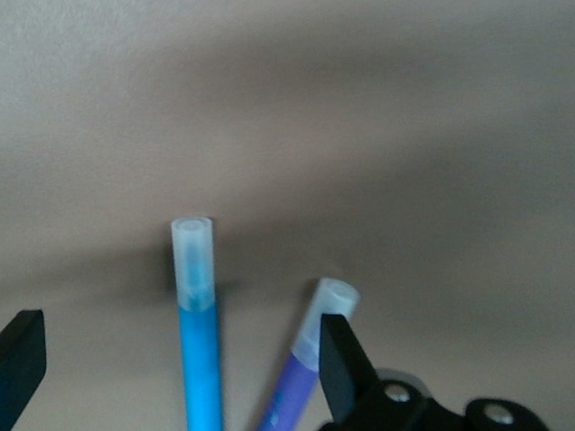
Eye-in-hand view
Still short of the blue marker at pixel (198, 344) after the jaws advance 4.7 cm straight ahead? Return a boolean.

False

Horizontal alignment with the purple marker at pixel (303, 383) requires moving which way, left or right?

Right.

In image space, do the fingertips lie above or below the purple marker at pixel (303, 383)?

Above.

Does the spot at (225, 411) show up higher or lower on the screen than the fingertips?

Lower.

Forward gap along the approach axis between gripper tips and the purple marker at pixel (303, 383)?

Around 29 mm.

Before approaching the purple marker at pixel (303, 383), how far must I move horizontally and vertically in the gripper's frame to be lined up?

Right by 47 mm / down by 41 mm.

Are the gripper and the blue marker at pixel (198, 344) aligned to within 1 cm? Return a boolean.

False

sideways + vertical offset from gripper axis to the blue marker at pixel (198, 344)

Right by 3 mm / down by 22 mm.

